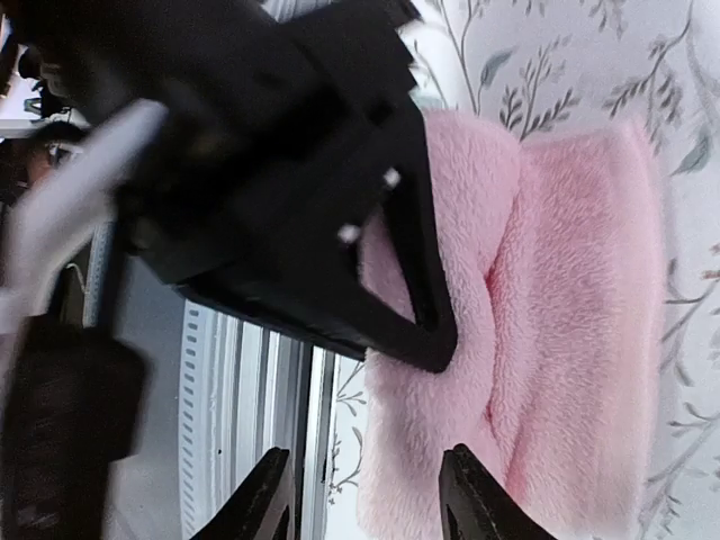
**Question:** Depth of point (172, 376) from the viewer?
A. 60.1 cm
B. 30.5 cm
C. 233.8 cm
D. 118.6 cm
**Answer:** B

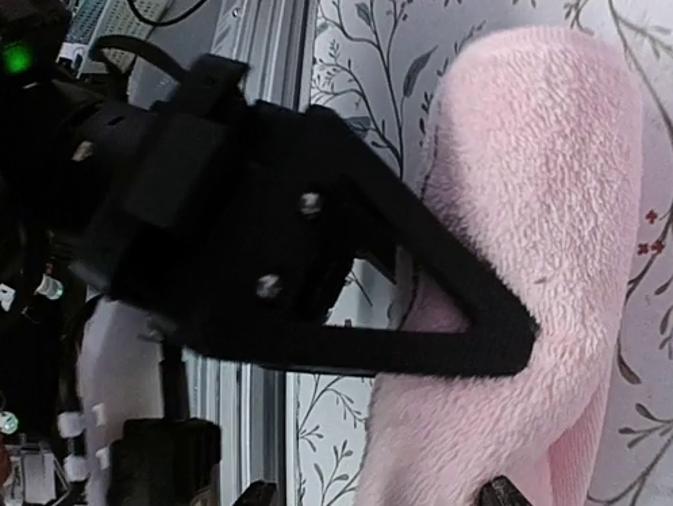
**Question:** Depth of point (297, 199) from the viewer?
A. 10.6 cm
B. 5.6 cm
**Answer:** A

